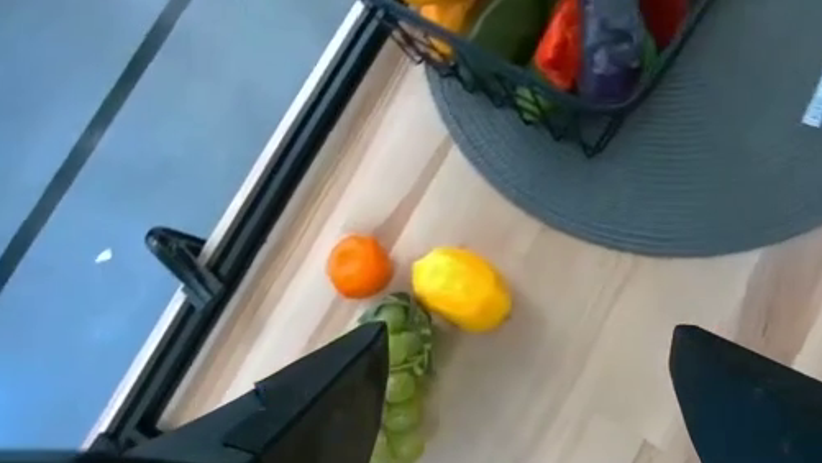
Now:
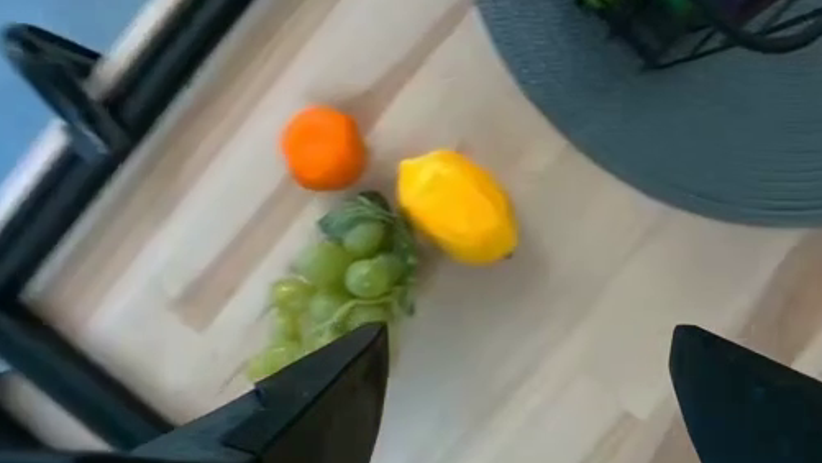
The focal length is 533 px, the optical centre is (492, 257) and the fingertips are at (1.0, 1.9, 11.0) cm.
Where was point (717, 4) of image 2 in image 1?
[597, 94]
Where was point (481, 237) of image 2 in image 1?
[479, 305]
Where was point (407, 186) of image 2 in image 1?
[418, 277]
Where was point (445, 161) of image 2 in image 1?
[445, 254]
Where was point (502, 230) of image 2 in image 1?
[496, 297]
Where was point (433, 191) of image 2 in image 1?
[436, 276]
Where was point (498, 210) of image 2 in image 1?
[489, 282]
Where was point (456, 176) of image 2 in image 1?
[452, 261]
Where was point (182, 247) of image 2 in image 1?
[268, 360]
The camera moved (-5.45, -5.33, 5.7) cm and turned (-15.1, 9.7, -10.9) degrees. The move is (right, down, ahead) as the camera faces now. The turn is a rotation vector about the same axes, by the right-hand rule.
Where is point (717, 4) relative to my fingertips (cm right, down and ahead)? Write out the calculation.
Same point in image 1: (597, 94)
Lens distortion: small
With the camera's turn undone = (597, 94) rotated by (15.1, -9.7, 10.9) degrees = (558, -52)
Disparity in x = 558 − 717 = -159 px
Pixels from centre = 558 − 492 = 66 px
Depth = (focal length × move right − pixels from centre × move ahead) / disparity = (533 × (-5.45) − 66 × 5.7) / (-159) = (-2904.85 − 376.2) / (-159) = -3281.05 / (-159) = 20.6 cm
Right of the camera ≈ 8.8 cm
Down from the camera ≈ -9.9 cm
Offset = (right, down, depth) − fingertips = (8.8, -9.9, 20.6) − (1.0, 1.9, 11.0) = (7.8, -11.8, 9.6) cm
Is that point where the fingertips would close? no
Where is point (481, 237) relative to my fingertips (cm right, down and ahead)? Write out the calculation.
Same point in image 1: (479, 305)
Lens distortion: small
With the camera's turn undone = (479, 305) rotated by (15.1, -9.7, 10.9) degrees = (391, 151)
Disparity in x = 391 − 481 = -90 px
Pixels from centre = 391 − 492 = -101 px
Depth = (focal length × move right − pixels from centre × move ahead) / disparity = (533 × (-5.45) − (-101) × 5.7) / (-90) = (-2904.85 − (-575.7)) / (-90) = -2329.15 / (-90) = 25.9 cm
Right of the camera = (x − centre x) × depth / focal length = (481 − 492) × 25.9 / 533 = -0.5 cm
Down from the camera = (y − centre y) × depth / focal length = (237 − 257) × 25.9 / 533 = -1.0 cm
Offset = (right, down, depth) − fingertips = (-0.5, -1.0, 25.9) − (1.0, 1.9, 11.0) = (-1.5, -2.9, 14.9) cm
Is that point where the fingertips would close? no
